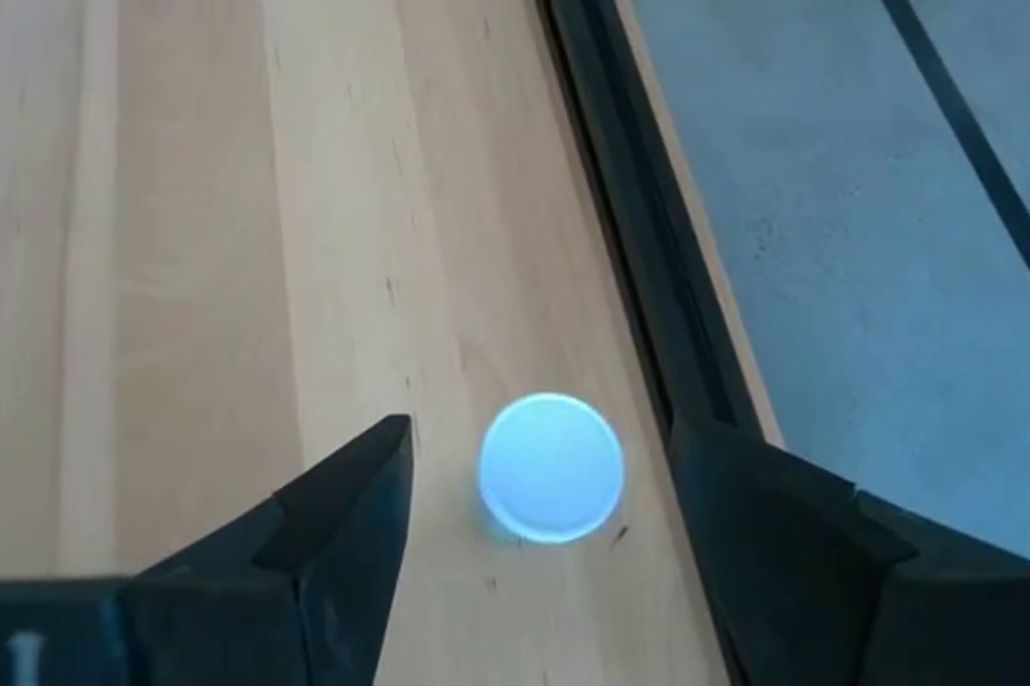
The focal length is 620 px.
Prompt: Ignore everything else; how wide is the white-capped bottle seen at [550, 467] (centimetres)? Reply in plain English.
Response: The white-capped bottle seen at [550, 467] is roughly 2.7 centimetres across.

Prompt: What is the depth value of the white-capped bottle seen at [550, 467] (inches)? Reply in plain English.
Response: The white-capped bottle seen at [550, 467] appears at a camera distance of 4.3 inches.

